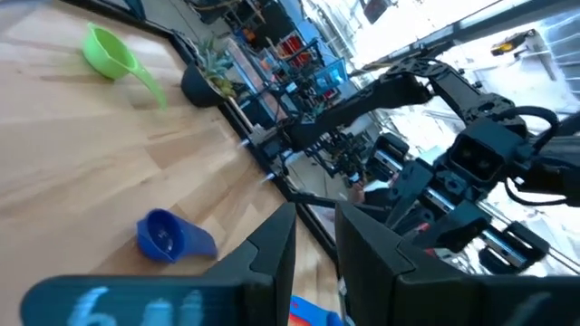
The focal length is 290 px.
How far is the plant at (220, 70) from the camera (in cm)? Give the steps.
True size: about 10.8 cm
Endpoints: (199, 43), (232, 85)
Apparent size = sqrt((232 - 199)^2 + (85 - 43)^2) = 53 px
Depth = focal length * true size / apparent size = 290 * 10.8 / 53 = 59.1 cm
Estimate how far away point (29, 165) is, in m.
0.235
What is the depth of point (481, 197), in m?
0.298
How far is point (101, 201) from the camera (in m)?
0.274
